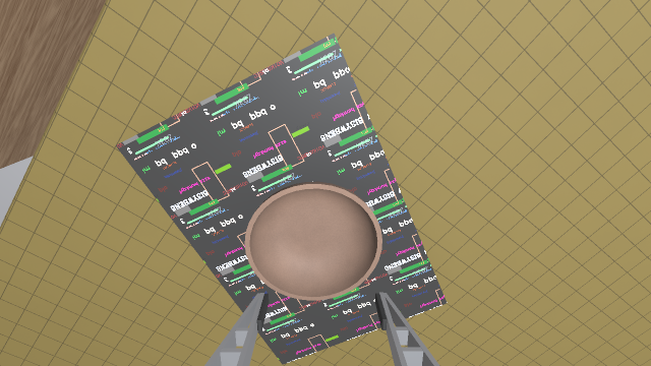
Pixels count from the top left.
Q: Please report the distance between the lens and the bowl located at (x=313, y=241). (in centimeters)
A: 22.6 centimeters.
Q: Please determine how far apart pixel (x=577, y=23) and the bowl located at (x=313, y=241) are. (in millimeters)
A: 211 millimeters.
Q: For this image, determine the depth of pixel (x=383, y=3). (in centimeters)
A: 18.7 centimeters.
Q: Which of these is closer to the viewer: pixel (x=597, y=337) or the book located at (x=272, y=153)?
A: The book located at (x=272, y=153).
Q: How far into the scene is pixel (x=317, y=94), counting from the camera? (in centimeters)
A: 19.2 centimeters.
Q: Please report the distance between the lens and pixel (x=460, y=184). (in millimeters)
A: 233 millimeters.
